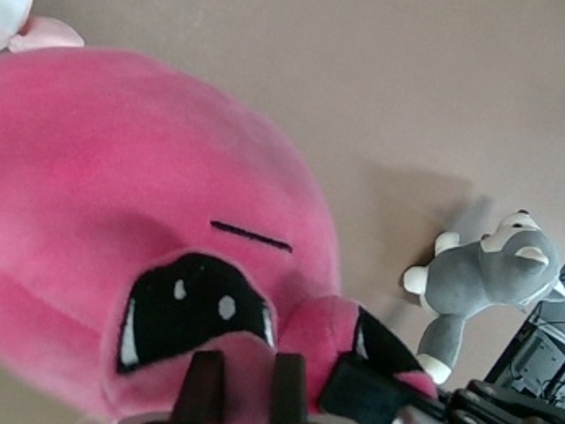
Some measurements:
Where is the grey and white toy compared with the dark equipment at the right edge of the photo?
The grey and white toy is next to the dark equipment.
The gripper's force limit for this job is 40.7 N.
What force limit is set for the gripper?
40.7 N
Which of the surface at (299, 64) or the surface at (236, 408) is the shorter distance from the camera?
surface at (236, 408)
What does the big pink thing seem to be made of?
It seems to be made of soft plush fabric.
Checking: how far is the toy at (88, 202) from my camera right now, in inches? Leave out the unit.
7.6
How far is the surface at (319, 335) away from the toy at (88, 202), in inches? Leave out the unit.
3.5
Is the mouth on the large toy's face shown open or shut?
It is shown open.
